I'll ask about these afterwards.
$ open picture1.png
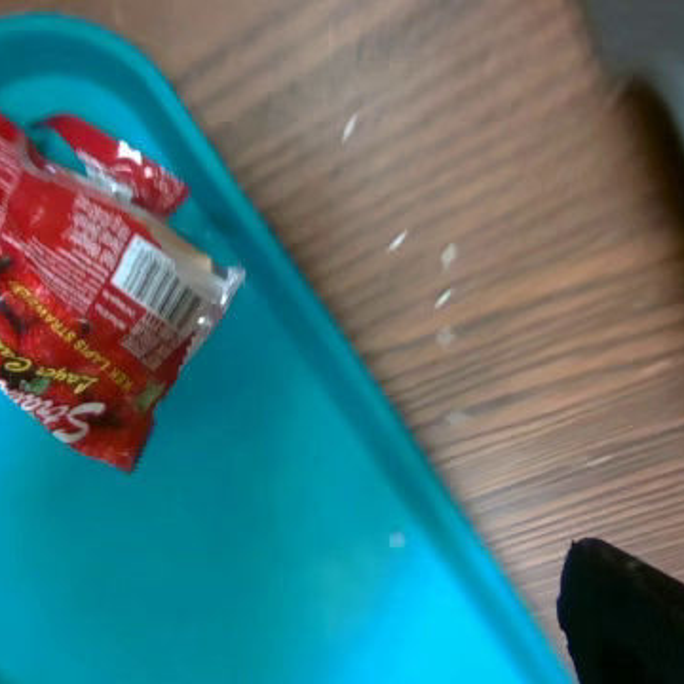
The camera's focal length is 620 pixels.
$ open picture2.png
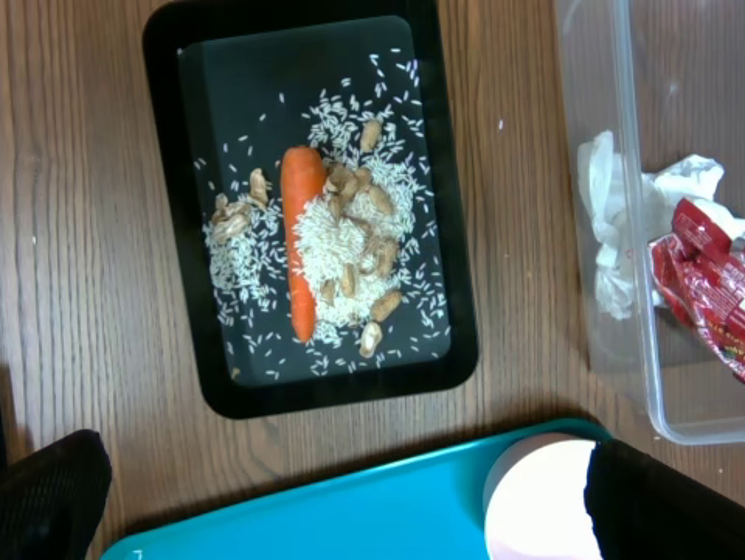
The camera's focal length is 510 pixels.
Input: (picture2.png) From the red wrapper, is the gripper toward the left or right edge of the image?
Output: left
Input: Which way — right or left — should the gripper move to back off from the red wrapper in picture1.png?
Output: right
